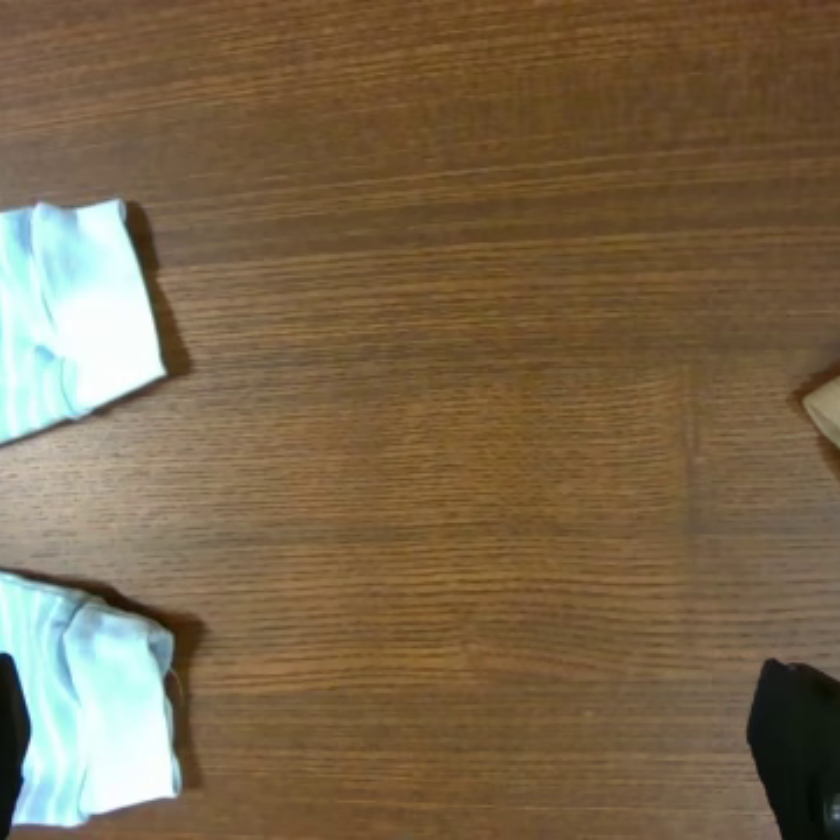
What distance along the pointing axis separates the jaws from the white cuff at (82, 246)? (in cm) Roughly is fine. 20cm
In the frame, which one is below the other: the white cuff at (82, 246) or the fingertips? the fingertips
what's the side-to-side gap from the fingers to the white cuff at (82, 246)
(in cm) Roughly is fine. left by 12cm
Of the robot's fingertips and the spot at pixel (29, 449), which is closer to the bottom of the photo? the robot's fingertips
